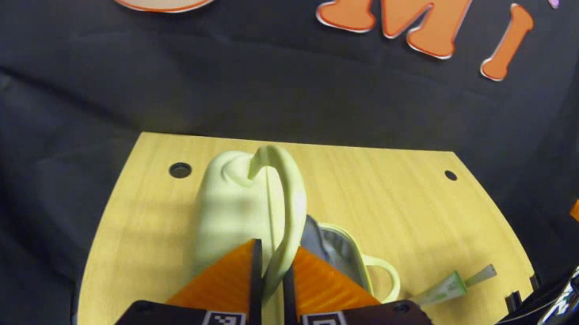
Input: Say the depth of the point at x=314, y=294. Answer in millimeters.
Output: 93 millimeters.
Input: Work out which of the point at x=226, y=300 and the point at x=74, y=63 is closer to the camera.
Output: The point at x=226, y=300.
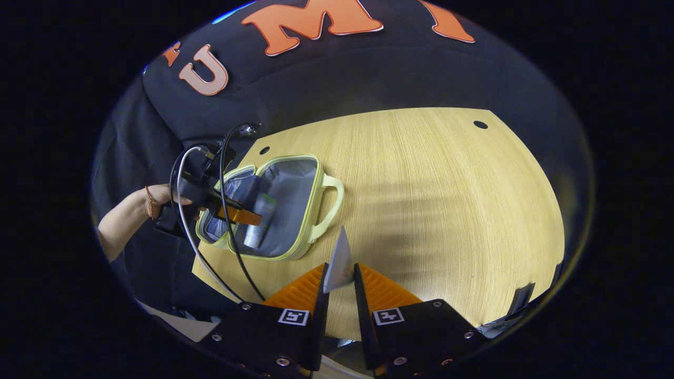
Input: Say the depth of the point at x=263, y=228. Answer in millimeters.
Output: 361 millimeters.
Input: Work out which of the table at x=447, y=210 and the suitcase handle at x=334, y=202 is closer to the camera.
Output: The table.
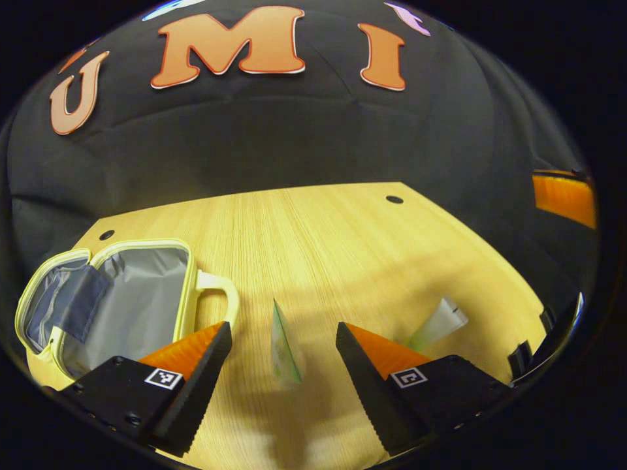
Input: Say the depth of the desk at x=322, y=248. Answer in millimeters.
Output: 388 millimeters.
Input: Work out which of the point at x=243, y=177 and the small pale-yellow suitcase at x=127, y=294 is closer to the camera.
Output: The small pale-yellow suitcase at x=127, y=294.
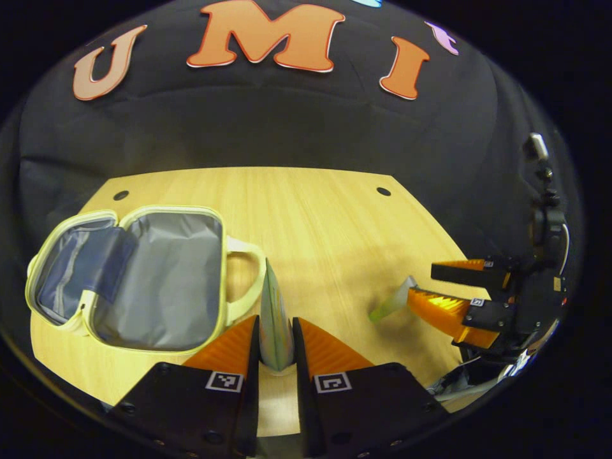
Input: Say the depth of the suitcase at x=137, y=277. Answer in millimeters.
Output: 271 millimeters.
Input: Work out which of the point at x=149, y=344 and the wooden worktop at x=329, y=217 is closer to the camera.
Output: The point at x=149, y=344.
